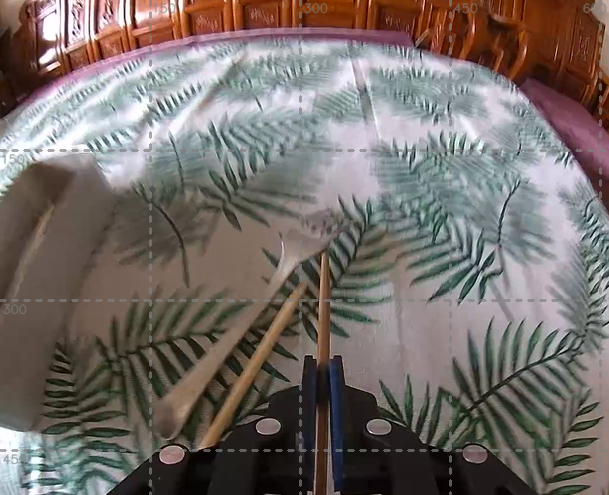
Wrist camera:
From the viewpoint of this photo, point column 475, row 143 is 278 mm away.
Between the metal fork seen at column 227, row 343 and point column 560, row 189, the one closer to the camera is the metal fork seen at column 227, row 343.
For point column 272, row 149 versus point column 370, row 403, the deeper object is point column 272, row 149.
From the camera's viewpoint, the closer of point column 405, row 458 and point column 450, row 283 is point column 405, row 458.
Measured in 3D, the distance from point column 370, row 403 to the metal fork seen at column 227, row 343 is 94 mm.
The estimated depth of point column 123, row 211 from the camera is 220 mm.
